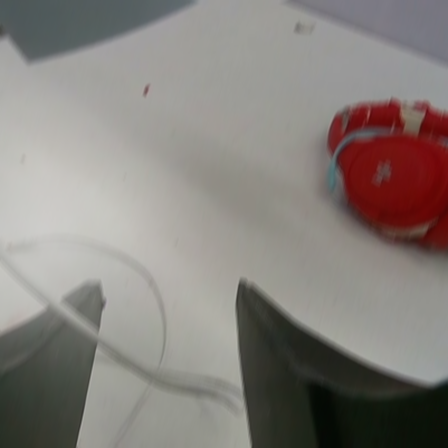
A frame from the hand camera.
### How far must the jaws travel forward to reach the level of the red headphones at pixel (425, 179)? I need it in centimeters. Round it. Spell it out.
Sixteen centimetres.

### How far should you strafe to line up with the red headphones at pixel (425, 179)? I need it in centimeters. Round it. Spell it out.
Right eighteen centimetres.

